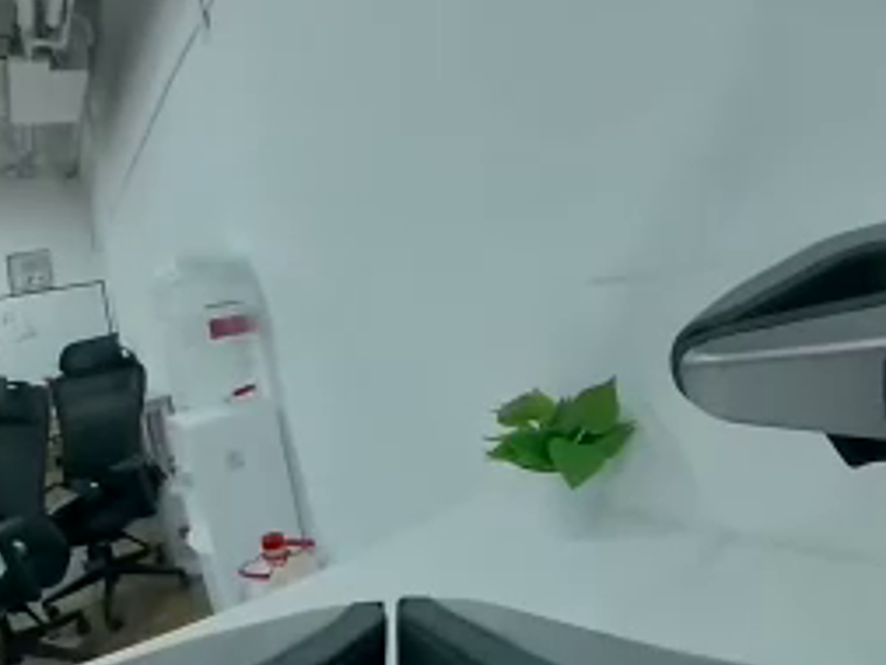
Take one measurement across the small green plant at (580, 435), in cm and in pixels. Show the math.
Real span ≈ 17.9 cm
Edge pixels: (487, 449), (633, 428)
Span in the image = √((633 - 487)² + (449 - 428)²) = 148 px
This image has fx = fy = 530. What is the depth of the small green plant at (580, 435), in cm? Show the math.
Distance from the camera = focal length × real span / span in the image = 530 × 17.9 / 148 = 64.1 cm
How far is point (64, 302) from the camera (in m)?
4.371
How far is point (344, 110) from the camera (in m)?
1.027
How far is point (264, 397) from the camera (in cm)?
156.0
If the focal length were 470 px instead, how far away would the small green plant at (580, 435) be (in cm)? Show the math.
Distance from the camera = focal length × real span / span in the image = 470 × 17.9 / 148 = 56.8 cm
